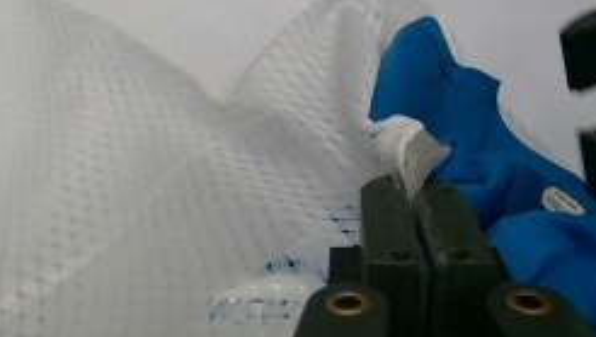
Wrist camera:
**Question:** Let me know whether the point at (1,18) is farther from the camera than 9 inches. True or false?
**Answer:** true

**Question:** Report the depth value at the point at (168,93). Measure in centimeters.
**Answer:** 25.4

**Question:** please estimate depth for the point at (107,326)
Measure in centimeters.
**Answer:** 17.7

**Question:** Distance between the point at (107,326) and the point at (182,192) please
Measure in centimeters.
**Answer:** 5.7

